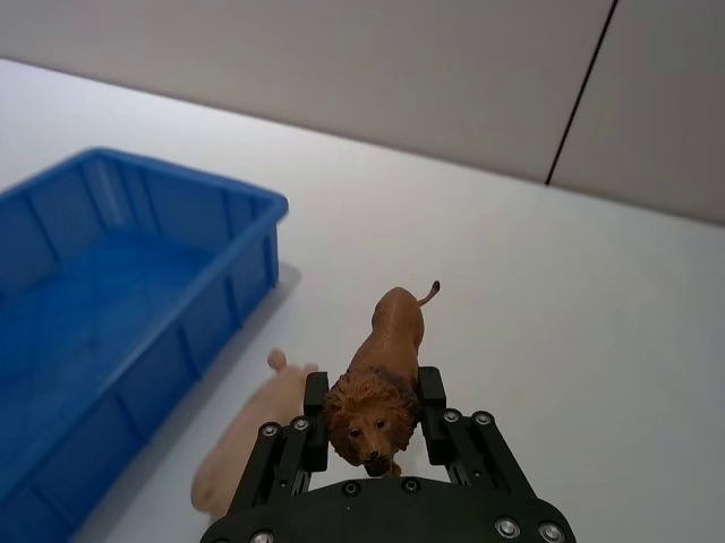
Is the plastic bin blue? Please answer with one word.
Yes

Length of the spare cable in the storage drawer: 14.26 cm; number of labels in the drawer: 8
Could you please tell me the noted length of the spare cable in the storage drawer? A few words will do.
14.26 cm

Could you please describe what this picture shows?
A black gripper is positioned around a brown toy lion on a white surface, with a pale pink toy animal and a blue plastic bin nearby.

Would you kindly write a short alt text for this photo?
A toy lion between the jaws of a black gripper, beside a blue bin.

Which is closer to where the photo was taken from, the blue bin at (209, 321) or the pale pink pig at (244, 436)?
The pale pink pig

